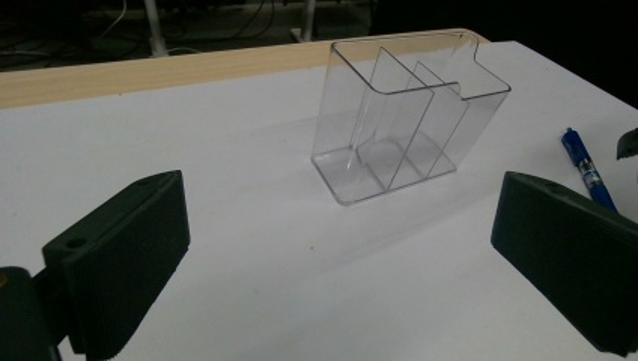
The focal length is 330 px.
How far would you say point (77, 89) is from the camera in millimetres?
326

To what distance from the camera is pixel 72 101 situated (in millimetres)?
286

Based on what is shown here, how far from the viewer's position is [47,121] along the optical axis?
26.6cm

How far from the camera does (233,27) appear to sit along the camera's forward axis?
68.17 inches

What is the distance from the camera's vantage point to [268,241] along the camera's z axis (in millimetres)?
222

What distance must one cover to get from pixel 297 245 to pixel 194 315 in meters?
0.075

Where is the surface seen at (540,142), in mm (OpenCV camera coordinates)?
(242, -41, 350)

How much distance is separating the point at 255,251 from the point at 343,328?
0.073 metres

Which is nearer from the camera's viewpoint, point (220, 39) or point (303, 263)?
point (303, 263)

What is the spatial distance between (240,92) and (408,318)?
0.256 meters

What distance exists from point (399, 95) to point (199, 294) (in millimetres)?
163

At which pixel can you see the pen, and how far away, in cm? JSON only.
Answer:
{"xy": [587, 170], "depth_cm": 31.4}

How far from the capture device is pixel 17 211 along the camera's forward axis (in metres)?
0.209

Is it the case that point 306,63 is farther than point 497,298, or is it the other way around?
point 306,63

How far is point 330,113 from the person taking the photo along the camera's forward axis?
0.229 m

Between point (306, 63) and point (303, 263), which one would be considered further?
point (306, 63)

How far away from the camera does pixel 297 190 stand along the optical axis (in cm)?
25.5

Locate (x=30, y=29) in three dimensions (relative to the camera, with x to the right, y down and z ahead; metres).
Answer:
(-1.179, -0.620, 1.333)
